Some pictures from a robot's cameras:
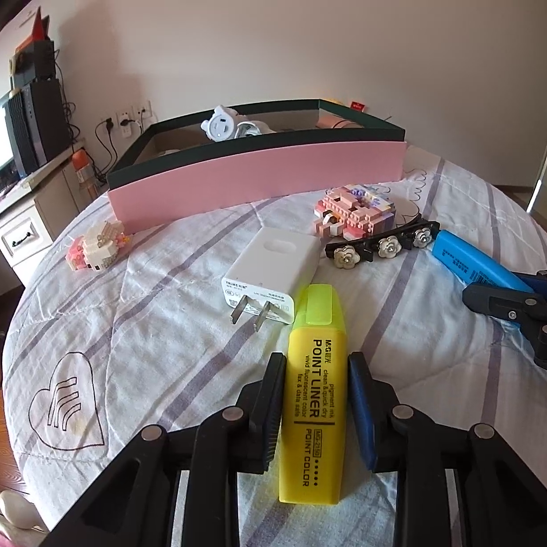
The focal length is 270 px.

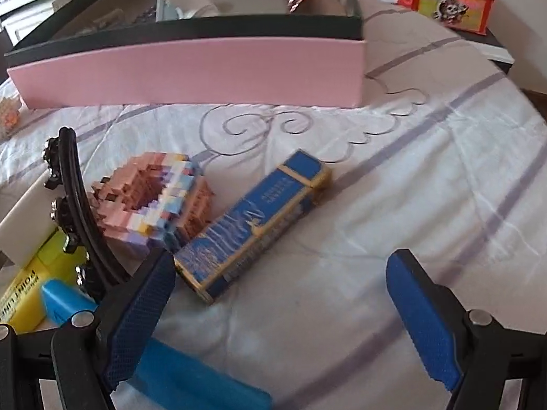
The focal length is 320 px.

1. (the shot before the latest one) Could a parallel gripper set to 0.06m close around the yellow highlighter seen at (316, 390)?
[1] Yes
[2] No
[1]
